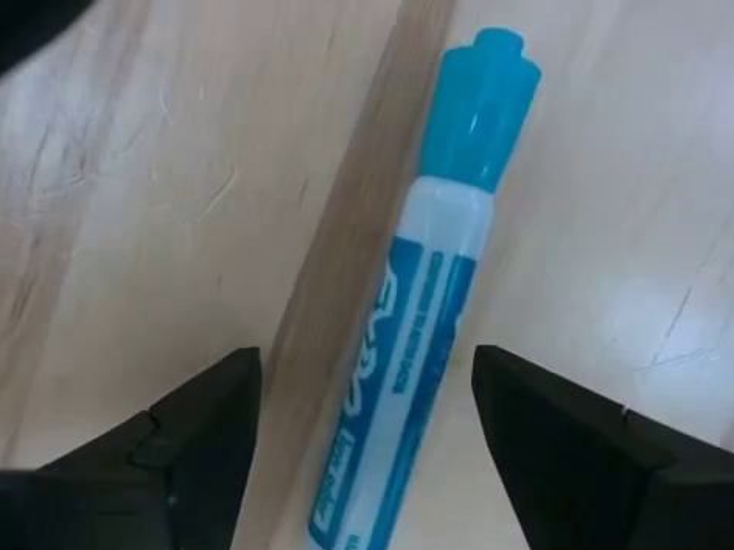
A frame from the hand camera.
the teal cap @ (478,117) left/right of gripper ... right
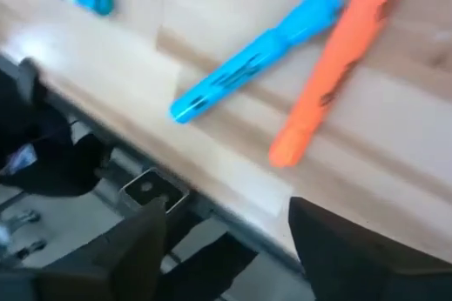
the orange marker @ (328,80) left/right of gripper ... right
